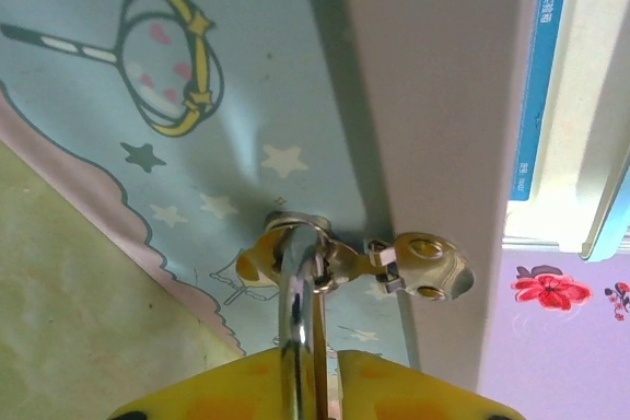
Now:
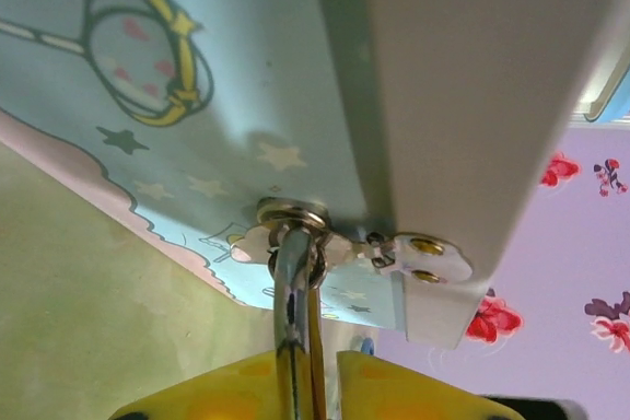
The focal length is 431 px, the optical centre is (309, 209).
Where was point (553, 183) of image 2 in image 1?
[567, 307]
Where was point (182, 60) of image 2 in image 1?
moved
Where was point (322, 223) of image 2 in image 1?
moved
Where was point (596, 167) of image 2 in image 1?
[607, 291]
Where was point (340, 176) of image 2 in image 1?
moved
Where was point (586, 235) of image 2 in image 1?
[609, 361]
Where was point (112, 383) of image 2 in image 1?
out of view
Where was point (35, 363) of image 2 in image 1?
out of view
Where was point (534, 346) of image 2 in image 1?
out of view
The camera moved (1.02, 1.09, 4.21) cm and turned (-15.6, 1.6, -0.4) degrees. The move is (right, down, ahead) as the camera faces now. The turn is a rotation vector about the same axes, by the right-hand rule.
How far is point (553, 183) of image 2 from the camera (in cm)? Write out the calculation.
In image 1: (567, 307)
Lens distortion: small
Without the rotation = (567, 307) rotated by (15.6, -1.6, 0.4) degrees = (545, 189)
Parallax in x = 545 - 553 = -8 px, too small to triangulate
Depth ≈ 69.6 cm
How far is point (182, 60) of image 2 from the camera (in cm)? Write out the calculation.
In image 1: it moved, so can't triangulate
Depth ≈ 4.6 cm
